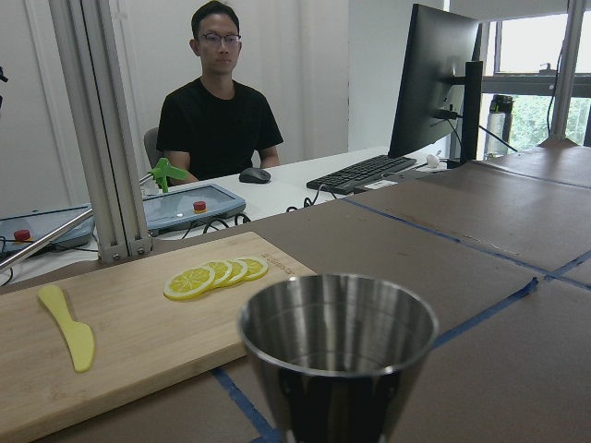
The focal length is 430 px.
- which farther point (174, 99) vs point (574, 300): point (174, 99)
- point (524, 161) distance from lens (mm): 1052
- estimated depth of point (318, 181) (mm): 1275
